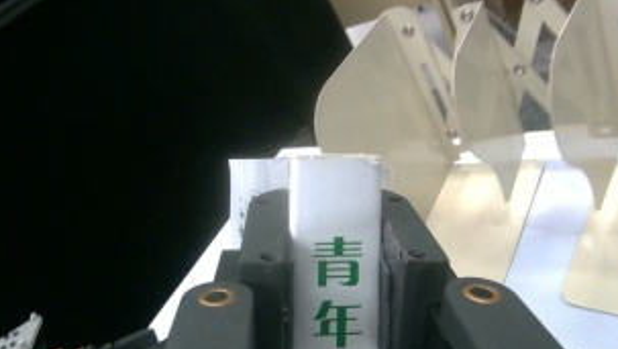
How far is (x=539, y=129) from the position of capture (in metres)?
0.420

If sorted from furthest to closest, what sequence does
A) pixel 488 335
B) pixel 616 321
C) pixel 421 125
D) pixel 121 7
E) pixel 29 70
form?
1. pixel 121 7
2. pixel 29 70
3. pixel 421 125
4. pixel 616 321
5. pixel 488 335

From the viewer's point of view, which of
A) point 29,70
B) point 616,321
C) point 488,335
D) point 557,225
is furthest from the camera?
point 29,70

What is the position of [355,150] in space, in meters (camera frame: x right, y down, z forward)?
(0.035, -0.018, 0.343)

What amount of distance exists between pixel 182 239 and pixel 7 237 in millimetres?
492

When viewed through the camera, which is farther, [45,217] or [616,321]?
[45,217]

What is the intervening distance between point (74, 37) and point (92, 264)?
24.27 inches

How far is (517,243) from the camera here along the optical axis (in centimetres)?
34.7

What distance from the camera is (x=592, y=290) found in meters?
0.294

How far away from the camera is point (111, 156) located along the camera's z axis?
123.2 cm

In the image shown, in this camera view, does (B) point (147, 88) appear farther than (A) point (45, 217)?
Yes

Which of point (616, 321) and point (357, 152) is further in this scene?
point (357, 152)

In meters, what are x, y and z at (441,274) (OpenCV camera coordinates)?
(0.023, 0.018, 0.078)

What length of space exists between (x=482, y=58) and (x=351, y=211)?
0.282m

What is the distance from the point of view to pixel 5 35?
1.057m

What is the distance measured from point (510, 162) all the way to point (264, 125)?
135.9 centimetres

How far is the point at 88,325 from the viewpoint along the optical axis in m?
1.163

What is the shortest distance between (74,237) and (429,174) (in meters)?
1.052

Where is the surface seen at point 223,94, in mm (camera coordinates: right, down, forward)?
(-297, -274, 1532)

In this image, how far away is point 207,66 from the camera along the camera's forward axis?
1.479 m

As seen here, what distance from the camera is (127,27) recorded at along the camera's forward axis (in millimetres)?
1279

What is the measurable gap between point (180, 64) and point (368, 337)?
1437 mm

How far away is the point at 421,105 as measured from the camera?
41.0 cm
